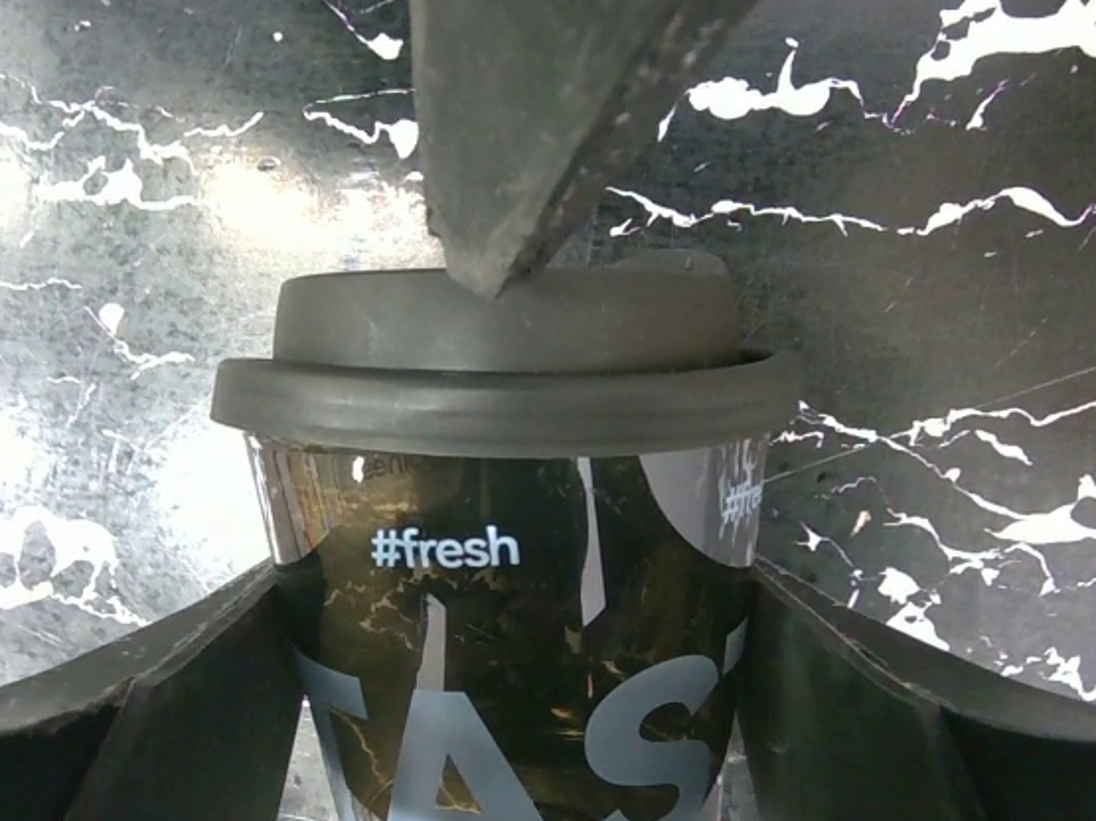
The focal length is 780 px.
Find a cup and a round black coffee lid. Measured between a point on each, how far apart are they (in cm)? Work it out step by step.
Cup: at (510, 486), depth ~ 8.8 cm
Round black coffee lid: at (589, 362), depth ~ 8.4 cm
Offset in the image plane ~ 1.6 cm
Depth offset = 8.8 - 8.4 = 0.4 cm
Straight-line distance = sqrt(offset in the image plane**2 + depth offset**2) = sqrt(1.6**2 + 0.4**2) = 1.6 cm
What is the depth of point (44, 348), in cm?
18.8
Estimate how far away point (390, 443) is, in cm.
8.4
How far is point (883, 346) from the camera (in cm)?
16.2
